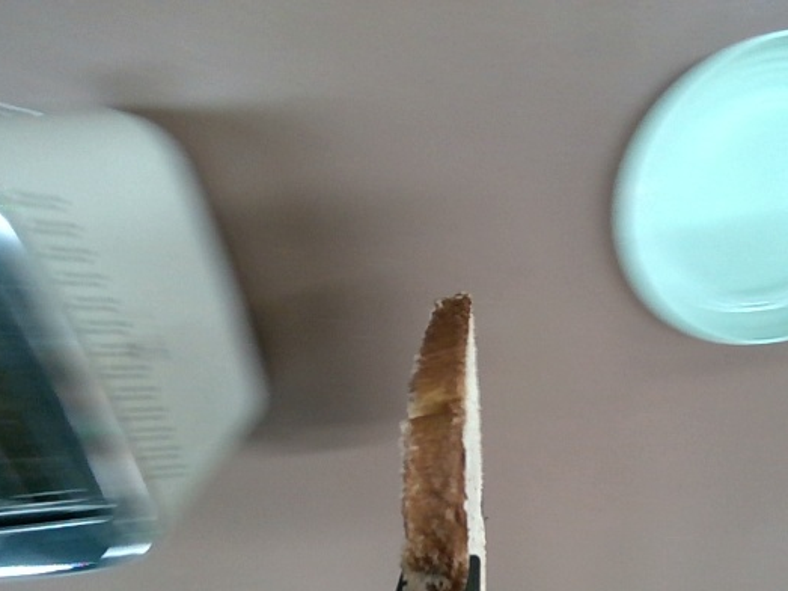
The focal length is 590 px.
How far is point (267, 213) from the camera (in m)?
0.416
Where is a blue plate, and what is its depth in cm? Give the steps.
Location: (784, 187)
Edge pixels: (784, 30), (784, 339)
Span in the image = 339 - 30 = 309 px
Real span ~ 19.7 cm
Distance from the camera = focal length * real span / span in the image = 590 * 19.7 / 309 = 37.6 cm
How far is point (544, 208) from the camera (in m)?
0.405
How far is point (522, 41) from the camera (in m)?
0.362
